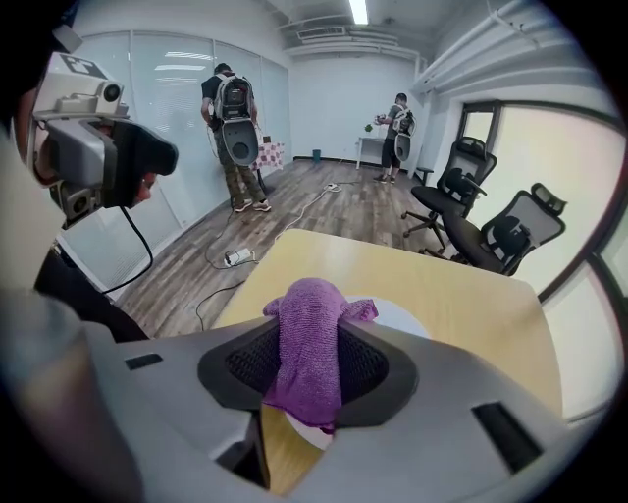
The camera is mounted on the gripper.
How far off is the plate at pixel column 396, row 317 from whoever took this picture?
Around 0.14 m
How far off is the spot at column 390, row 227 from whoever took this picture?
Around 1.53 m
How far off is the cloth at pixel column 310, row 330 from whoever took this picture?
Around 0.06 m
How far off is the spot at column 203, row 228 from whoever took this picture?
Around 1.64 m
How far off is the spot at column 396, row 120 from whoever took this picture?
Around 1.69 m
